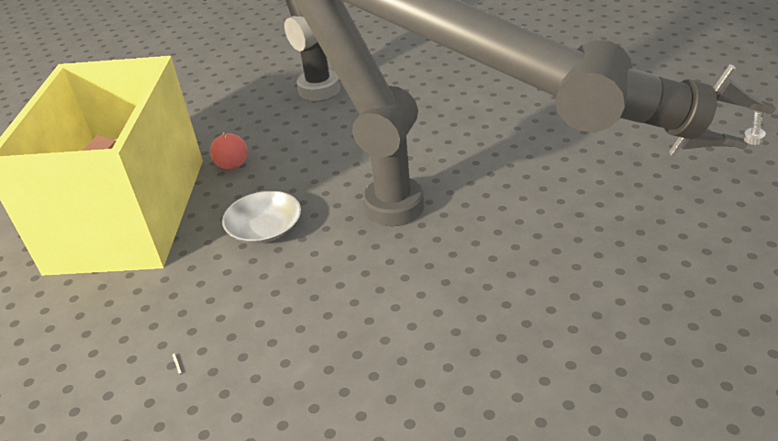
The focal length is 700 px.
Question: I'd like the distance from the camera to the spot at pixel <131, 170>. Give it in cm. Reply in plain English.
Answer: Maybe 101.8cm.

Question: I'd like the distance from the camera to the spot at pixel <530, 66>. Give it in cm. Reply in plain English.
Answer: Maybe 82.7cm.

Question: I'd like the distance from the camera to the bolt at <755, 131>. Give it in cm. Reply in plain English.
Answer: Maybe 87.4cm.

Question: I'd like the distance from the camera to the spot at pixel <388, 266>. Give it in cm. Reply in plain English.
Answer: Maybe 107.4cm.

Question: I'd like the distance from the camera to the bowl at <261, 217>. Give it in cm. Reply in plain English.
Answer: Maybe 118.9cm.

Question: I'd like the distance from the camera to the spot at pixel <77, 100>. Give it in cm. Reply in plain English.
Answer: Maybe 125.0cm.

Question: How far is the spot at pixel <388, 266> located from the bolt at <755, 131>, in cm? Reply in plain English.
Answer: Around 53.3cm, point to point.

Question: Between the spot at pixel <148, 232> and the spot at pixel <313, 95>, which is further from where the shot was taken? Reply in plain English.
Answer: The spot at pixel <313, 95> sits farther back.

